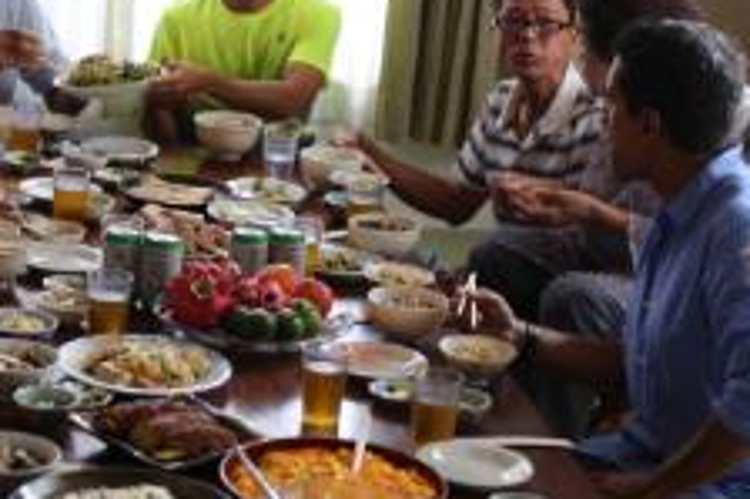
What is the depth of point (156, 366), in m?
2.56
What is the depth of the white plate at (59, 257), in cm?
311.9
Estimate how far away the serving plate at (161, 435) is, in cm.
226.0
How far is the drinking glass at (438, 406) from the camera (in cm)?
239.5
